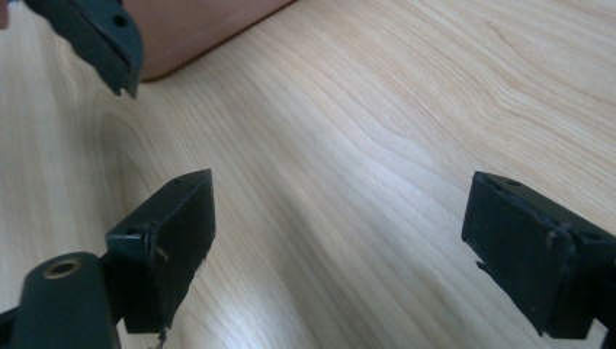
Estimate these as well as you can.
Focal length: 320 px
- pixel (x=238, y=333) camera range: 125 millimeters
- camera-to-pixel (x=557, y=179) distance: 134 millimeters
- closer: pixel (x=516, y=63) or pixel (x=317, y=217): pixel (x=317, y=217)
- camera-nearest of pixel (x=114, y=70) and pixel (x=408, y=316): pixel (x=114, y=70)
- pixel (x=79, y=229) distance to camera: 166 millimeters
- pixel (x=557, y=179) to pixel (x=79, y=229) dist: 231 millimeters
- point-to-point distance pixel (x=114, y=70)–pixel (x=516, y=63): 190 millimeters
